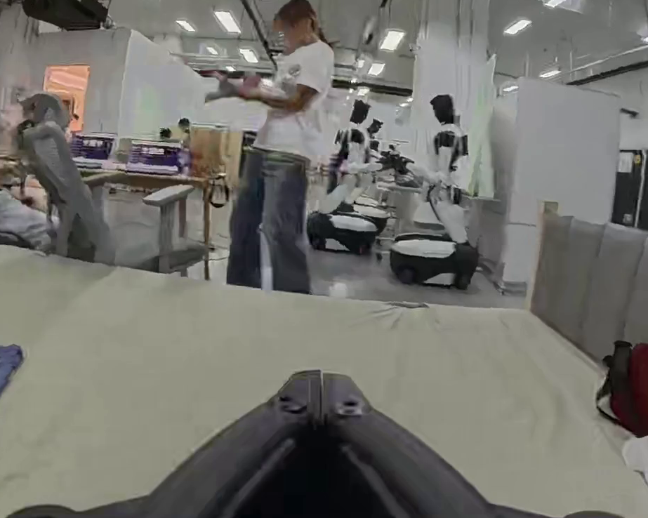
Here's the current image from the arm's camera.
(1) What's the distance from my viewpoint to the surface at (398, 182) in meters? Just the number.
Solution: 3.99
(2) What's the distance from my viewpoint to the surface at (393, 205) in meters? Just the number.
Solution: 4.29
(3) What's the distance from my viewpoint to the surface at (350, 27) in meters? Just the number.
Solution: 7.68
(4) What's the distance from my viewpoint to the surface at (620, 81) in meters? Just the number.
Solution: 6.16
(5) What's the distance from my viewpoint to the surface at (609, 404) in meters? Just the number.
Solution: 0.64
